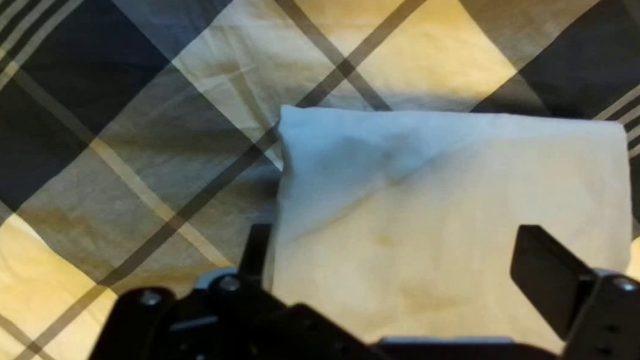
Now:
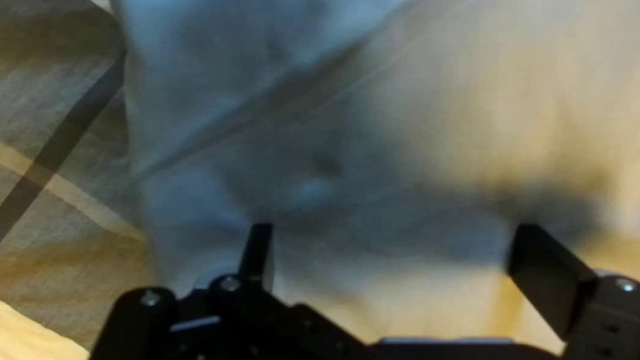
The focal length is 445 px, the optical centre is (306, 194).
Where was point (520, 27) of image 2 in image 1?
[475, 172]
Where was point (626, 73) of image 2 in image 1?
[532, 202]
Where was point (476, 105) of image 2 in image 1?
[451, 210]
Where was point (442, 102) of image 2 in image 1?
[432, 207]
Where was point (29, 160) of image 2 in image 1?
[173, 212]
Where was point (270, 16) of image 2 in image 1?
[343, 152]
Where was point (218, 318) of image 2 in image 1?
on the gripper
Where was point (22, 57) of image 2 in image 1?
[185, 151]
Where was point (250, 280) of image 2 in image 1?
on the gripper
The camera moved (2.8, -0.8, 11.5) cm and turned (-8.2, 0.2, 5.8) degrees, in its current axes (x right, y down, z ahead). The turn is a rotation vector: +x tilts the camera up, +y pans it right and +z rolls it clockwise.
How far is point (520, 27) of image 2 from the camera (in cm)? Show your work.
Match in image 1: (475, 172)
Lens distortion: small
Corrected for the turn = (475, 172) rotated by (8.2, -0.2, -5.8) degrees = (470, 90)
Disparity in y = 90 − 27 = 63 px
Pixels from centre = 90 − 194 = -104 px
Depth = (focal length × move down − pixels from centre × move ahead) ÷ disparity = (445 × (-0.8) − (-104) × 11.5) ÷ 63 = (-356 − (-1196)) ÷ 63 = 840 ÷ 63 = 13.3 cm
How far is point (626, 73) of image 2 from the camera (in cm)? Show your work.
Match in image 1: (532, 202)
Lens distortion: small
Corrected for the turn = (532, 202) rotated by (8.2, -0.2, -5.8) degrees = (529, 115)
Disparity in x = 529 − 626 = -97 px
Pixels from centre = 529 − 306 = 223 px
Depth = (focal length × move right − pixels from centre × move ahead) ÷ disparity = (445 × 2.8 − 223 × 11.5) ÷ (-97) = (1246 − 2564.5) ÷ (-97) = -1318.5 ÷ (-97) = 13.6 cm
